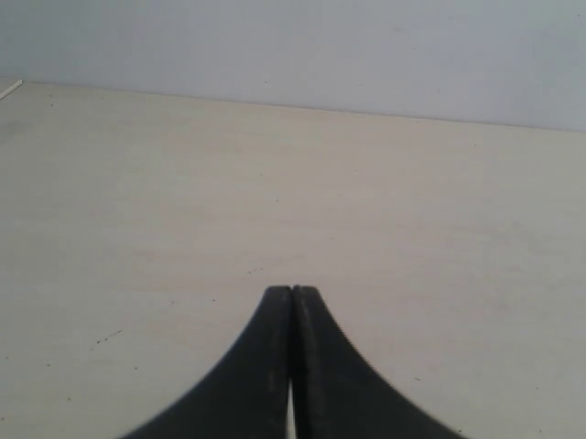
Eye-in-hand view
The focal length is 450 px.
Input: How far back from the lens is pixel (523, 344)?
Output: 34.2 cm
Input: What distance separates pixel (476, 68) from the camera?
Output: 63.1 cm
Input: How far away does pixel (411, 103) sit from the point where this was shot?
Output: 66.4 cm
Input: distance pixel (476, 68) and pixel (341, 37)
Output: 19.4 cm
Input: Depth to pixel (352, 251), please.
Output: 41.2 cm
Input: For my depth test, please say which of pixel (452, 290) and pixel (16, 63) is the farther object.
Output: pixel (16, 63)
